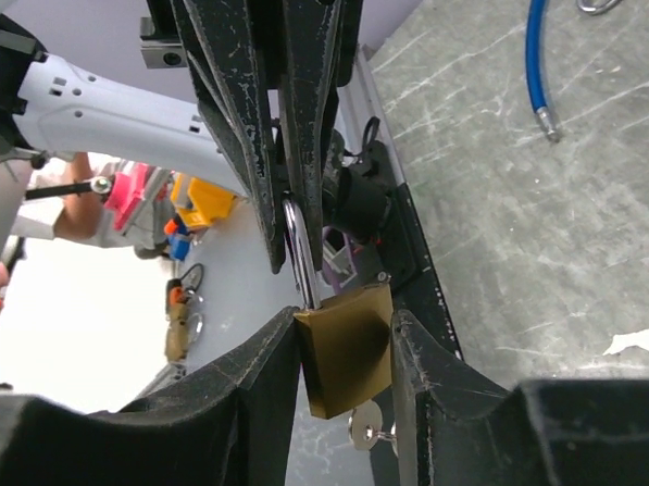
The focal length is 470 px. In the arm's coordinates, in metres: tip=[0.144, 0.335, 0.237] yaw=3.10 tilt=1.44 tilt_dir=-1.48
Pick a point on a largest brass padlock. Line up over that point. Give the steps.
Largest brass padlock: pixel (342, 321)
Where the gripper would land: (623, 415)
Error right in the picture ≈ 0.012 m, after correcting for the viewing angle (in raw pixels, the point is left of the landing spot)
Error up in the picture ≈ -0.008 m, after correcting for the viewing angle (in raw pixels, the point is above the landing spot)
Picture right, in the arm's axes = (cos(yaw), sin(yaw)) = (cos(3.10), sin(3.10)) = (-0.999, 0.042)
Picture up, in the arm's axes = (-sin(yaw), cos(yaw)) = (-0.042, -0.999)
Move = error right × picture right + error up × picture up = 0.012 × (-0.999, 0.042) + (-0.008) × (-0.042, -0.999) = (-0.012, 0.008) m
New position = tip + move = (0.144, 0.335) + (-0.012, 0.008) = (0.132, 0.343) m
Length of the move = √((-0.012)² + 0.008²) = 0.014 m
Lined up before moving (within 0.02 m)? 0.014 < 0.02, so yes
